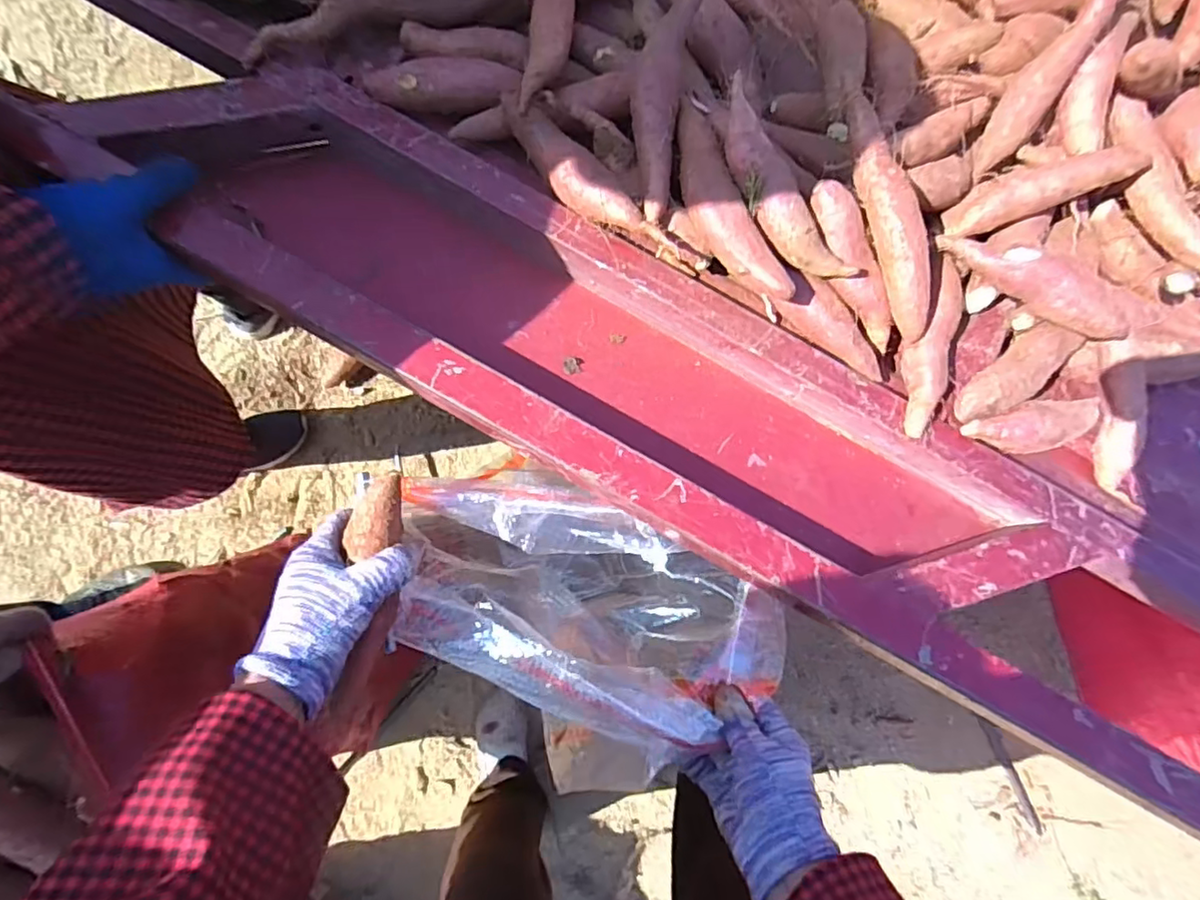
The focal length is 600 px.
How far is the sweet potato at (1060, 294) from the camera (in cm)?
47.3
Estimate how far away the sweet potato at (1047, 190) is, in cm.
49.0
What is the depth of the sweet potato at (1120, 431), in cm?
50.8
